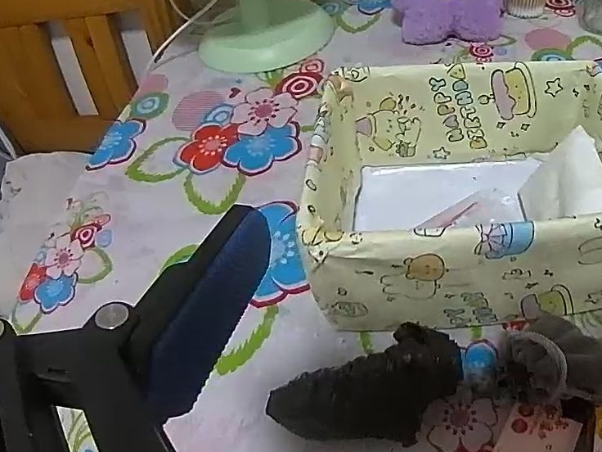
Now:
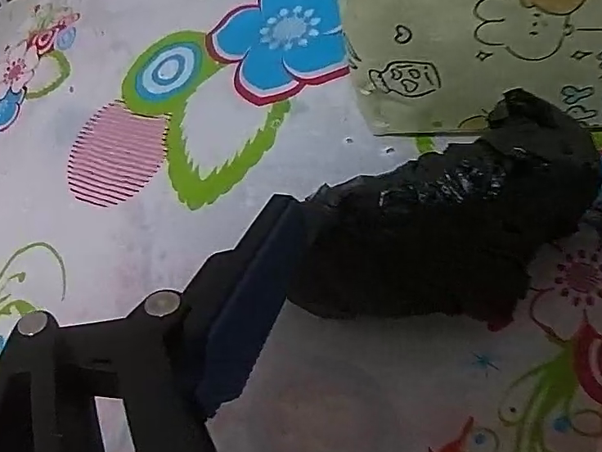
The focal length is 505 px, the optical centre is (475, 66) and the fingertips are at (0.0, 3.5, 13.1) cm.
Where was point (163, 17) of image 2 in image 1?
[178, 231]
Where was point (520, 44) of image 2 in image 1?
[411, 293]
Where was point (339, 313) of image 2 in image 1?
[316, 437]
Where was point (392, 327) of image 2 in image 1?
[347, 445]
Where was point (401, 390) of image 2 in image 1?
out of view
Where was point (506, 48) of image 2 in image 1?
[403, 295]
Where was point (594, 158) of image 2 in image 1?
[455, 358]
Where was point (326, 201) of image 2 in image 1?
[305, 385]
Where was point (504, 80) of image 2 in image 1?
[405, 310]
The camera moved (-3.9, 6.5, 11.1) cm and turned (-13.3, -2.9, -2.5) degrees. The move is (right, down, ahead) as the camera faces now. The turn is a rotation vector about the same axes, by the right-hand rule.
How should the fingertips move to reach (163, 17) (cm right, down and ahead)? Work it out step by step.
Match in image 1: (178, 231)
Lens distortion: too large to triangulate
Depth ≈ 24.5 cm
Right of the camera ≈ -17.7 cm
Down from the camera ≈ -2.8 cm
From the fingertips = (right, down, depth) − fingertips = (-17.7, -2.8, 24.5) − (0.0, 3.5, 13.1) = (-17.7, -6.3, 11.4) cm
If I closed now, would that point be between the fingertips? no
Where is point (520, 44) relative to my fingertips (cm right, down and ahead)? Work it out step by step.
Match in image 1: (411, 293)
Lens distortion: too large to triangulate
Depth ≈ 15.6 cm
Right of the camera = (x − centre x) × depth / focal length = (520 − 475) × 15.6 / 505 = 1.4 cm
Down from the camera = (y − centre y) × depth / focal length = (44 − 66) × 15.6 / 505 = -0.7 cm
From the fingertips = (right, down, depth) − fingertips = (1.4, -0.7, 15.6) − (0.0, 3.5, 13.1) = (1.4, -4.2, 2.5) cm
If I closed now, would that point be between the fingertips? no
